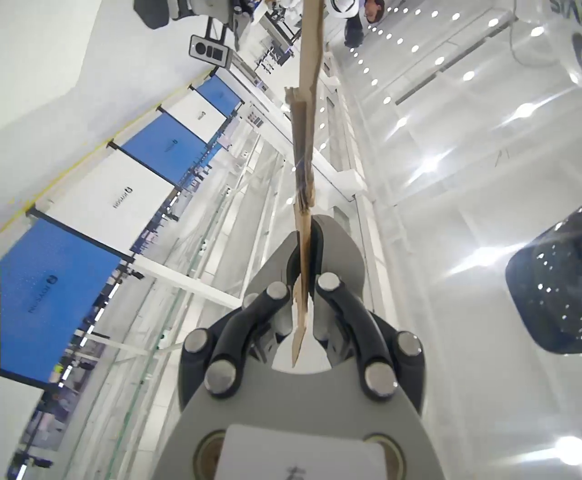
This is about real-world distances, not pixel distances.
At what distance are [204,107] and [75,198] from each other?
3306 millimetres

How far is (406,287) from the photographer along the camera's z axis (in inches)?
154.76

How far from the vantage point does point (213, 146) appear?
4706 mm

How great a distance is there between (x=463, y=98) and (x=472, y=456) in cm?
552.8

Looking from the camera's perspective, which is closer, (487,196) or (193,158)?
(487,196)

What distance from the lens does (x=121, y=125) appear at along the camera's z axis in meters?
3.075

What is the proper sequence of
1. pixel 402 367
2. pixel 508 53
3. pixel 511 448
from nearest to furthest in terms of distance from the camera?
pixel 402 367 < pixel 511 448 < pixel 508 53

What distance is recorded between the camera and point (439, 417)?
3077mm

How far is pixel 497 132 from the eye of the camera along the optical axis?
317.5 cm

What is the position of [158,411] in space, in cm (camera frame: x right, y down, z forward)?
(-261.3, 326.7, 361.0)

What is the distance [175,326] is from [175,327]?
0.015m

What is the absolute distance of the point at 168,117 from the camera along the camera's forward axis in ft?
13.369

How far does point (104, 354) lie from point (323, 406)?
18.747 feet

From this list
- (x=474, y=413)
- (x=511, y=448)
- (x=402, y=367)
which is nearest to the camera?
(x=402, y=367)

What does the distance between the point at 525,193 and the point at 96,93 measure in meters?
5.121

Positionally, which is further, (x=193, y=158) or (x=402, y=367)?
(x=193, y=158)

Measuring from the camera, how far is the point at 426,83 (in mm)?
4555

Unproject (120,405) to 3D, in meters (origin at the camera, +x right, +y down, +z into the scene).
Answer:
(-3.347, 3.204, 3.553)

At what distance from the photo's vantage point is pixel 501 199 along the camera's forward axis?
2958mm

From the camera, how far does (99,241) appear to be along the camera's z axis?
8.370 ft

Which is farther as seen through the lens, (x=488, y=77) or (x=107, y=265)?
(x=488, y=77)

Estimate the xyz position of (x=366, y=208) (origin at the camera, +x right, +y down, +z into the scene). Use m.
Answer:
(1.458, -0.484, 4.891)

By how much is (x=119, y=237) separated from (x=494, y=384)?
17.367 feet
